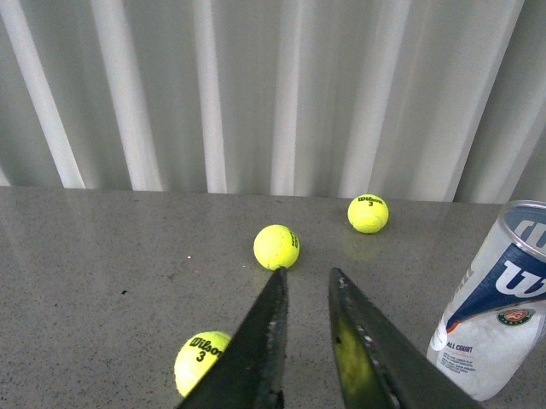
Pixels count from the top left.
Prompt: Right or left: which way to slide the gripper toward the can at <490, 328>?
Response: From what I can see, right.

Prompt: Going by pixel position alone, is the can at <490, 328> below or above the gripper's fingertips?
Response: In the picture, the can at <490, 328> is below the gripper's fingertips.

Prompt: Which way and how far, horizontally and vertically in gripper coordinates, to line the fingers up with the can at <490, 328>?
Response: You'd move 186mm right and 173mm down.

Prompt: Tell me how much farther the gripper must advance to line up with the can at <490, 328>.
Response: Roughly 130mm ahead of the tips.

